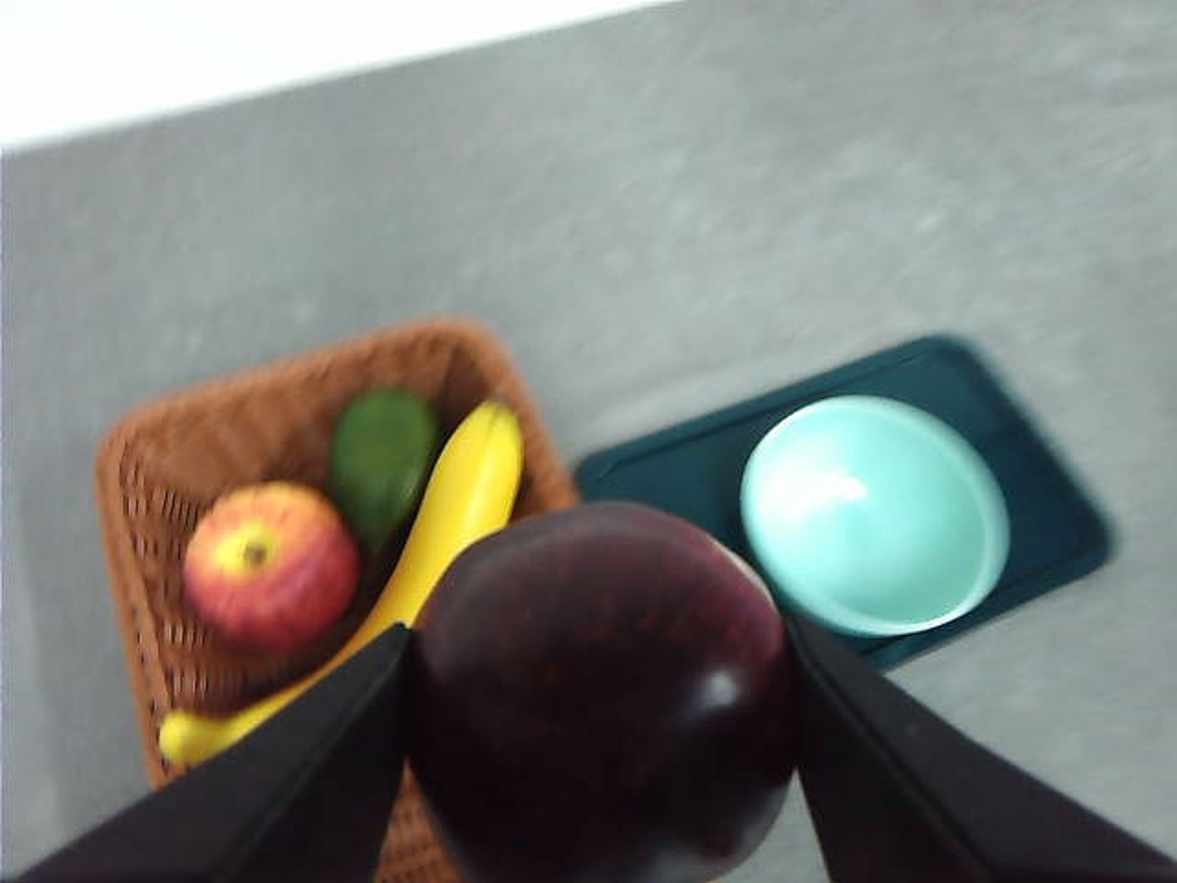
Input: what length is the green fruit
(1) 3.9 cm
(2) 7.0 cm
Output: 2
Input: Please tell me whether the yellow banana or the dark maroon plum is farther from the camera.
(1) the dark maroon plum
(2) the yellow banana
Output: 2
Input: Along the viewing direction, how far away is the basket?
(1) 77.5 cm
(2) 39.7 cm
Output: 2
